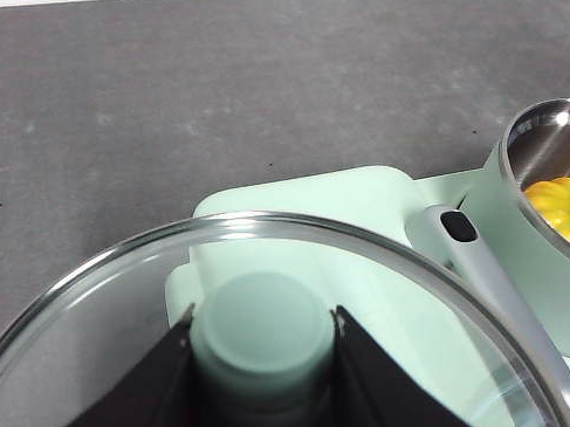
* **the spot at pixel (x=565, y=138) distance from lens (inches):** 15.3
* **the spot at pixel (x=485, y=335) camera depth (inches):** 6.1
* **relative depth the spot at pixel (x=145, y=61) wrt the spot at pixel (x=440, y=380) (inches):** 15.6
* **the spot at pixel (x=170, y=98) depth (from camera) (inches):** 20.6
* **nearest pick (the spot at pixel (x=205, y=55), the spot at pixel (x=513, y=204)):** spot at pixel (x=513, y=204)
* **measured distance the spot at pixel (x=513, y=204) to the spot at pixel (x=485, y=335) (inches):** 7.6
